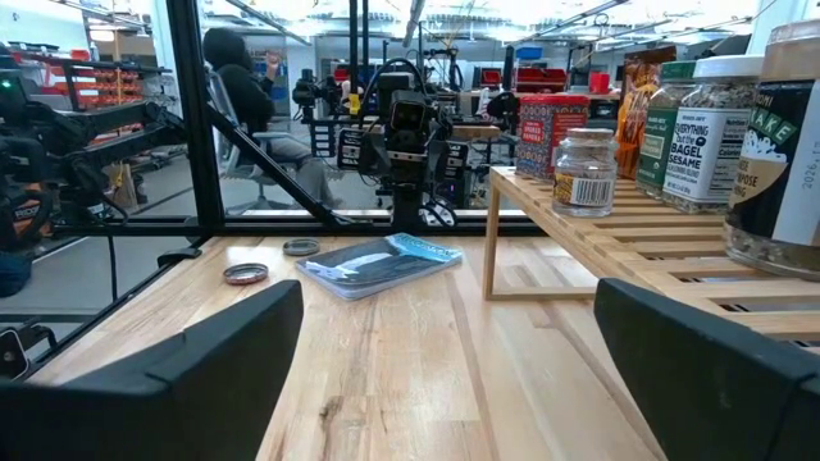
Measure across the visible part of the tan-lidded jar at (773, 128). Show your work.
Actual size: about 11.2 cm
Edge pixels: (773, 31), (773, 272)
Size in the image = 272 - 31 = 241 px
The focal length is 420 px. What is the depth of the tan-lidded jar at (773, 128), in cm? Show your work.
Depth = focal length * actual size / size in the image = 420 * 11.2 / 241 = 19.5 cm
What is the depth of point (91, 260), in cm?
259.0
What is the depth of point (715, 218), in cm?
28.2
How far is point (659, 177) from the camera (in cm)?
33.6
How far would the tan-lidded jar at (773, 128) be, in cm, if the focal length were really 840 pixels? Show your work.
Depth = focal length * actual size / size in the image = 840 * 11.2 / 241 = 39.0 cm
